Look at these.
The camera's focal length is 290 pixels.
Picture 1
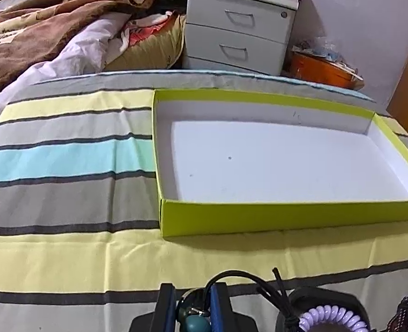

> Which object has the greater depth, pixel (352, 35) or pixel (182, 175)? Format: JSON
{"estimate": "pixel (352, 35)"}
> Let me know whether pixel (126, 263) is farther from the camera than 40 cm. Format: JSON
{"estimate": false}
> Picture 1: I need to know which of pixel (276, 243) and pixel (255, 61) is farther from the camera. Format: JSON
{"estimate": "pixel (255, 61)"}
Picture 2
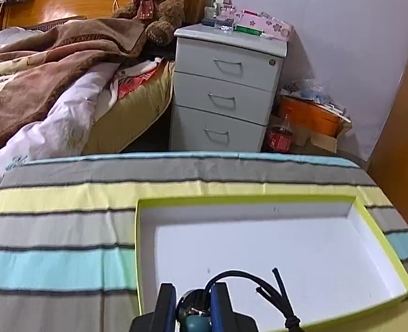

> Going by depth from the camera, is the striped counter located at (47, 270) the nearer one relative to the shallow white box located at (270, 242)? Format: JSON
{"estimate": true}
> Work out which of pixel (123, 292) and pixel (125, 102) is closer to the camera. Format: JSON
{"estimate": "pixel (123, 292)"}
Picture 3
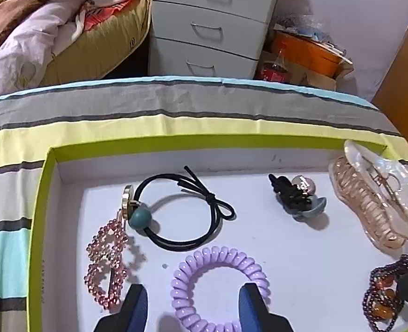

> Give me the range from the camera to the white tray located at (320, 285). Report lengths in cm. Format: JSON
{"estimate_cm": 15.6}
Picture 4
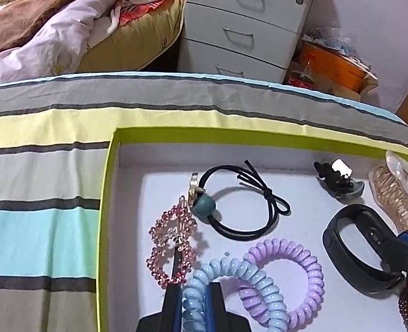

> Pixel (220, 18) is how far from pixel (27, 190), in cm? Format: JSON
{"estimate_cm": 88.2}
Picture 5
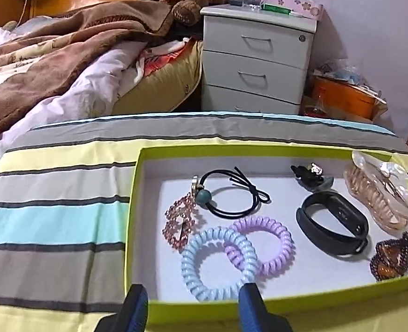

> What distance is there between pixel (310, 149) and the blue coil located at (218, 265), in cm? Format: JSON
{"estimate_cm": 15.2}
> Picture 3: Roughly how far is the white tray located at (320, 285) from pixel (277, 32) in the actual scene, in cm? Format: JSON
{"estimate_cm": 111.4}
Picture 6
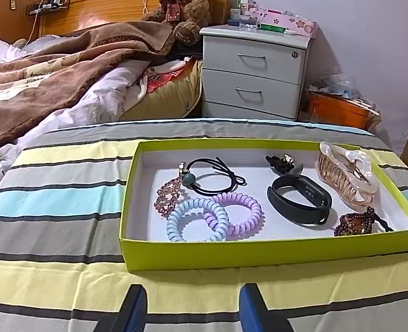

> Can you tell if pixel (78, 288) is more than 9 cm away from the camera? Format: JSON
{"estimate": true}
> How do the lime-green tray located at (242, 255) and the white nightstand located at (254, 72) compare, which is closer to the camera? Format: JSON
{"estimate": "lime-green tray"}
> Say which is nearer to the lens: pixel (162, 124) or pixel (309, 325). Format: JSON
{"estimate": "pixel (309, 325)"}
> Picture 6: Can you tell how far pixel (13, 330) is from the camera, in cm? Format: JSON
{"estimate_cm": 14.7}
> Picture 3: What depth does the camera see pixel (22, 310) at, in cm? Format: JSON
{"estimate_cm": 11.5}
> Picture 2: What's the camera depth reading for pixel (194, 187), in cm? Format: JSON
{"estimate_cm": 35.3}
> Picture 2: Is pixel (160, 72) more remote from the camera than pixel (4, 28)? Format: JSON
{"estimate": false}
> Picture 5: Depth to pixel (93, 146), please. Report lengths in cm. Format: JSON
{"estimate_cm": 31.0}
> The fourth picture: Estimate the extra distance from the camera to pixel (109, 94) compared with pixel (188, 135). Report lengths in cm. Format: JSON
{"estimate_cm": 6.5}
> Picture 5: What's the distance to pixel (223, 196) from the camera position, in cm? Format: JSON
{"estimate_cm": 25.0}
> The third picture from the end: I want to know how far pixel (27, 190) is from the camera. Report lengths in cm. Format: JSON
{"estimate_cm": 16.1}
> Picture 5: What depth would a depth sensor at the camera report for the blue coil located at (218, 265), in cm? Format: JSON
{"estimate_cm": 19.2}
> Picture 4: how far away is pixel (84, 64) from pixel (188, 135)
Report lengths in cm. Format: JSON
{"estimate_cm": 53.4}
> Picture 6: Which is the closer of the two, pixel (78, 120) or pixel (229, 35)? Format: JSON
{"estimate": "pixel (78, 120)"}
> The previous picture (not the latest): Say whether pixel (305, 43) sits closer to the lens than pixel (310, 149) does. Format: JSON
{"estimate": false}
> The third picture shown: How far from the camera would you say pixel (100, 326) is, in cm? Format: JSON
{"estimate_cm": 8.0}
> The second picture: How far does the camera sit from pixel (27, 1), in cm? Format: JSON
{"estimate_cm": 142.1}
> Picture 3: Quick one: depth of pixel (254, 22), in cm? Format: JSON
{"estimate_cm": 82.0}
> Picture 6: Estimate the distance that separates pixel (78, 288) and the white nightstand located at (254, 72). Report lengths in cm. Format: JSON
{"estimate_cm": 99.5}
